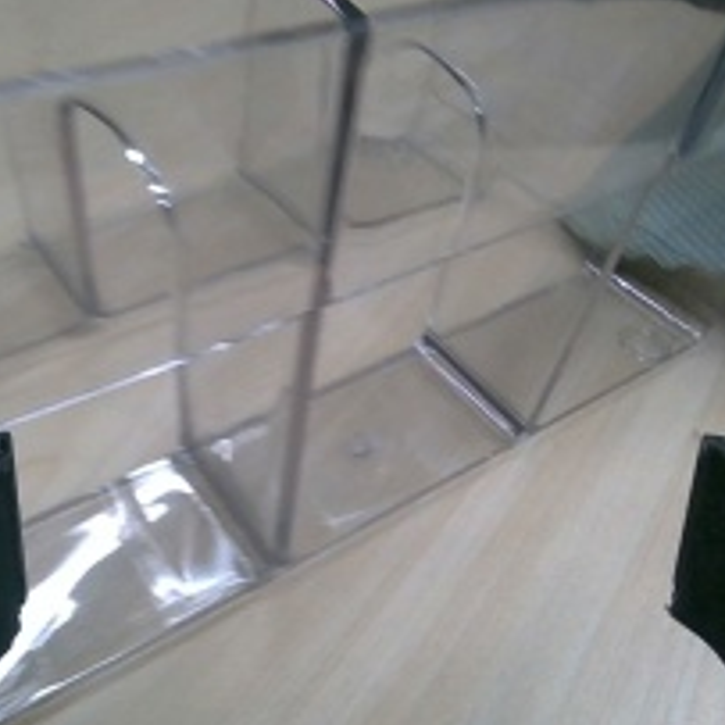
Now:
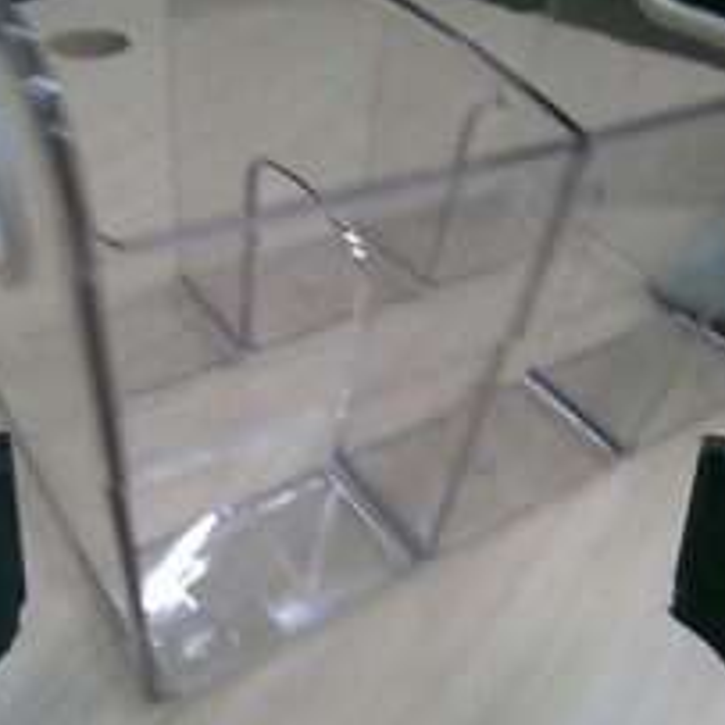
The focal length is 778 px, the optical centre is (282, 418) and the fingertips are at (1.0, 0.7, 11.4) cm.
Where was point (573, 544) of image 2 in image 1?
[459, 541]
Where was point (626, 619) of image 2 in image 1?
[511, 631]
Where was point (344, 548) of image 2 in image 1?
[183, 553]
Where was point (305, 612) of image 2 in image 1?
[129, 632]
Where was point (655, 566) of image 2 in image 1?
[551, 564]
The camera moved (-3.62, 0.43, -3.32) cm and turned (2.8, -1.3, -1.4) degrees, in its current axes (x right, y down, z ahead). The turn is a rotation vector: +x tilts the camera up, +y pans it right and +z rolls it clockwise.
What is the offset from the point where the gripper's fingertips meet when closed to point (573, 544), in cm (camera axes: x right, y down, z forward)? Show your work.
Match in image 1: (459, 541)
Lens distortion: small
With the camera's turn undone = (459, 541) rotated by (-2.8, 1.3, 1.4) degrees = (476, 586)
Shift in x = 476 - 573 = -97 px
Pixels from centre = 476 - 282 = 194 px
Depth = (focal length * move right - pixels from centre * move ahead) / shift = (778 * (-3.62) - 194 * (-3.32)) / (-97) = (-2816.36 - (-644.08)) / (-97) = -2172.28 / (-97) = 22.4 cm
Right of the camera = (x - centre x) * depth / focal length = (573 - 282) * 22.4 / 778 = 8.4 cm
Down from the camera = (y - centre y) * depth / focal length = (544 - 418) * 22.4 / 778 = 3.6 cm
Offset = (right, down, depth) - fingertips = (8.4, 3.6, 22.4) - (1.0, 0.7, 11.4) = (7.4, 2.9, 11.0) cm
Would the fingertips close on that exact spot? no
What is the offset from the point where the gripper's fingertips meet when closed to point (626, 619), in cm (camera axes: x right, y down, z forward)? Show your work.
Match in image 1: (511, 631)
Lens distortion: small
With the camera's turn undone = (511, 631) rotated by (-2.8, 1.3, 1.4) degrees = (528, 680)
Shift in x = 528 - 626 = -98 px
Pixels from centre = 528 - 282 = 246 px
Depth = (focal length * move right - pixels from centre * move ahead) / shift = (778 * (-3.62) - 246 * (-3.32)) / (-98) = (-2816.36 - (-816.72)) / (-98) = -1999.64 / (-98) = 20.4 cm
Right of the camera = (x - centre x) * depth / focal length = (626 - 282) * 20.4 / 778 = 9.0 cm
Down from the camera = (y - centre y) * depth / focal length = (619 - 418) * 20.4 / 778 = 5.3 cm
Offset = (right, down, depth) - fingertips = (9.0, 5.3, 20.4) - (1.0, 0.7, 11.4) = (8.0, 4.6, 9.0) cm
Would the fingertips close on that exact spot? no
